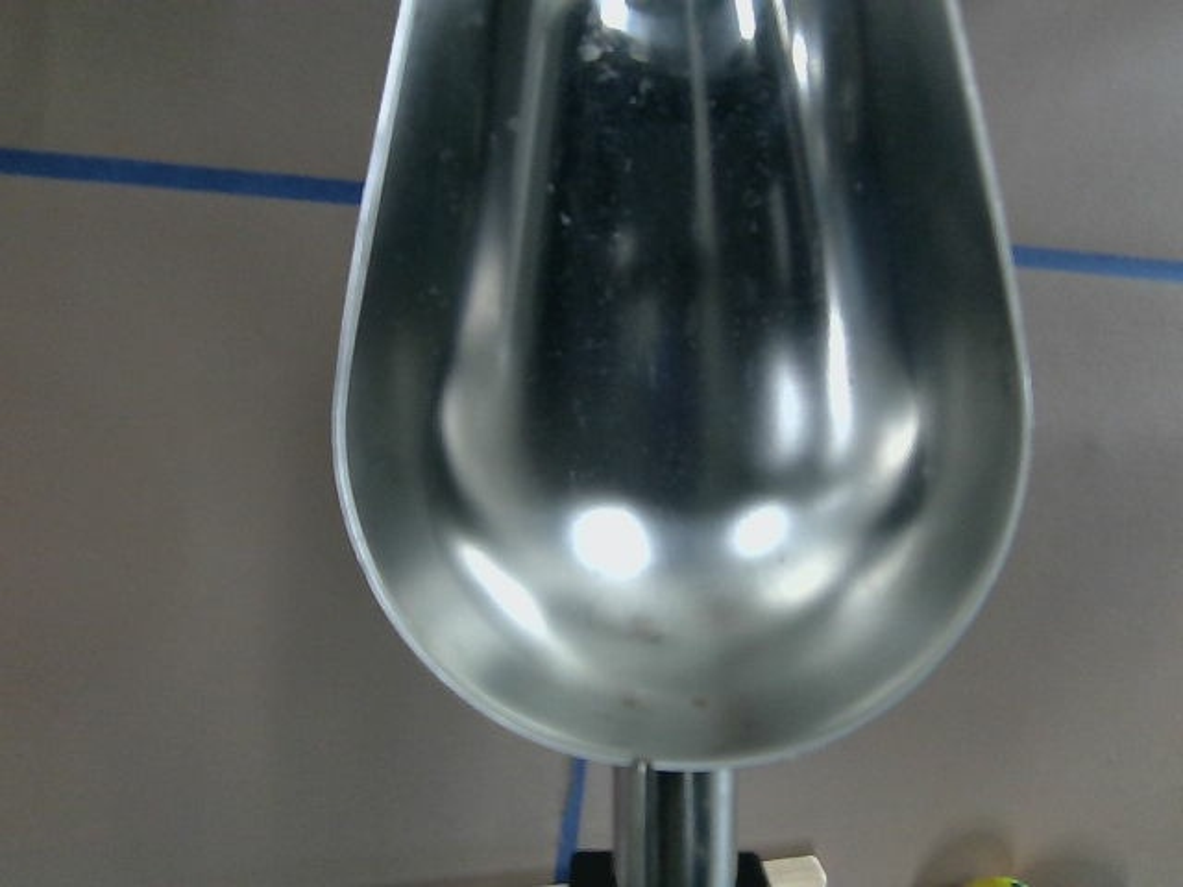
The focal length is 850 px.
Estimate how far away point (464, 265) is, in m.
0.147
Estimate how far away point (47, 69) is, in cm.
31.4
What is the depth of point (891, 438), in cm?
14.4
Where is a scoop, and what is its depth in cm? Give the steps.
Location: (679, 407)
Edge pixels: (335, 442), (1026, 442)
Span in pixels = 1026 - 335 = 691 px
Real span ≈ 11.8 cm
Distance from the camera = focal length * real span / span in pixels = 850 * 11.8 / 691 = 14.5 cm
